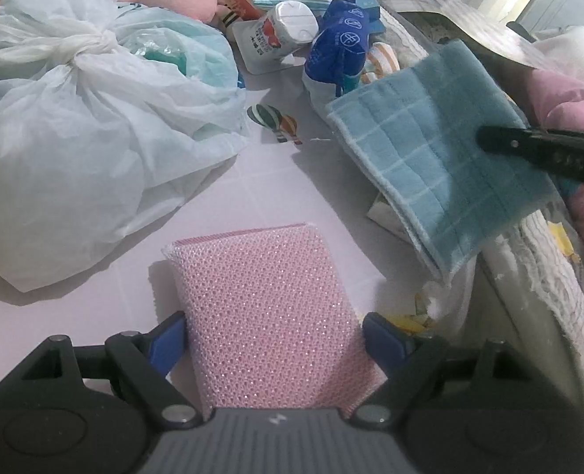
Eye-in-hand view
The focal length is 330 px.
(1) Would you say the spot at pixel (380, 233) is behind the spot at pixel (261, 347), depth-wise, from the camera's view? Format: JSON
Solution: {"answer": true}
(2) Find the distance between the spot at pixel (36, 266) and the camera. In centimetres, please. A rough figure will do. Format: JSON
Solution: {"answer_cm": 13}
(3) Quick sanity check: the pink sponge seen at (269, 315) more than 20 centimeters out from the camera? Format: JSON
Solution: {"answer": false}
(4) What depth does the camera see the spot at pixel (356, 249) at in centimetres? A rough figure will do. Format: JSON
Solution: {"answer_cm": 22}
